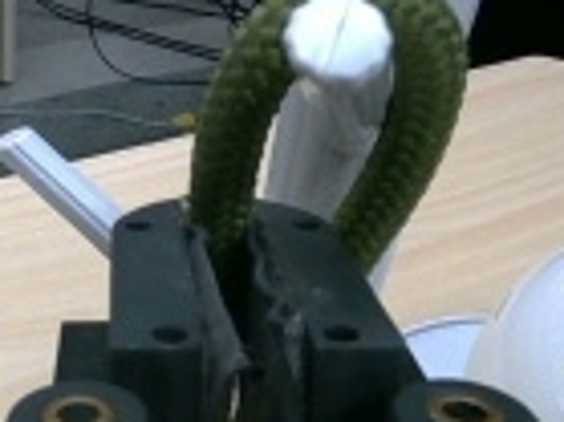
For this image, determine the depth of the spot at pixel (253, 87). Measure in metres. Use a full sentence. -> From where the picture was taken, the spot at pixel (253, 87) is about 0.092 metres away.
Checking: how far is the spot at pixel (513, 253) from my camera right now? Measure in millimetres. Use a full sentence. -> The estimated depth of the spot at pixel (513, 253) from the camera is 433 millimetres.
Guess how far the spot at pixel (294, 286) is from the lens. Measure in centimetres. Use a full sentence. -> Seen from the camera, the spot at pixel (294, 286) lies at a depth of 8.9 centimetres.
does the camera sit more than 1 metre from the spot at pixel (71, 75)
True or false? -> True
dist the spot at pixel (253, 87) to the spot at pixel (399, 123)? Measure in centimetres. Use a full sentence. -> The distance separating the spot at pixel (253, 87) and the spot at pixel (399, 123) is roughly 1.5 centimetres.
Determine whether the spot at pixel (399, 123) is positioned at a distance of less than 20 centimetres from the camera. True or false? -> True
